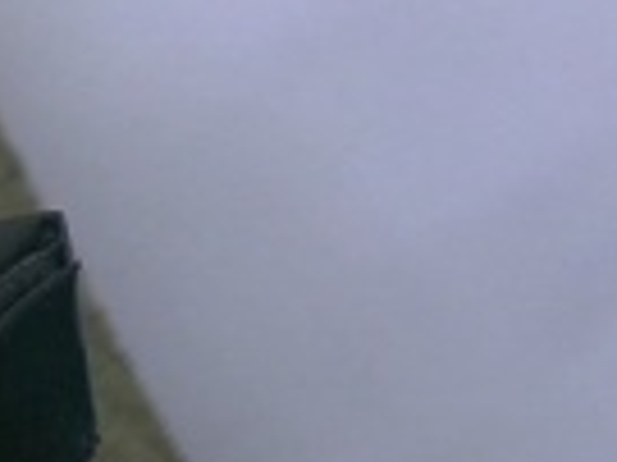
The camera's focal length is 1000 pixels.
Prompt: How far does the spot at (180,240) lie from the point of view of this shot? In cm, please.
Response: In this image, the depth of the spot at (180,240) is roughly 27.1 centimetres.

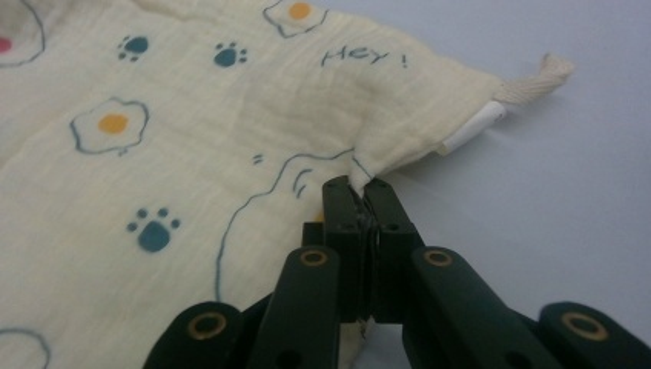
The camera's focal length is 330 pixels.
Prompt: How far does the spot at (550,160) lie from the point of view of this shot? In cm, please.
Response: In this image, the depth of the spot at (550,160) is roughly 11.9 centimetres.

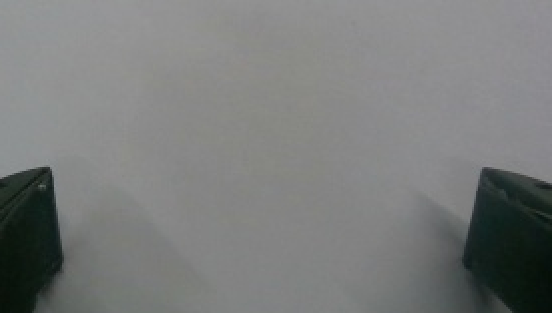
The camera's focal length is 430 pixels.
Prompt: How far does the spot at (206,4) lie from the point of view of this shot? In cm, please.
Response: In this image, the depth of the spot at (206,4) is roughly 14.4 centimetres.

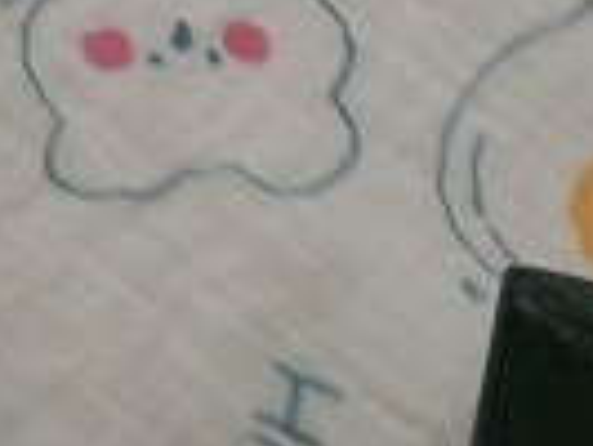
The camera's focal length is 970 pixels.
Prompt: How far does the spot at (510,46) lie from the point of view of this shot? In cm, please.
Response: In this image, the depth of the spot at (510,46) is roughly 17.7 centimetres.

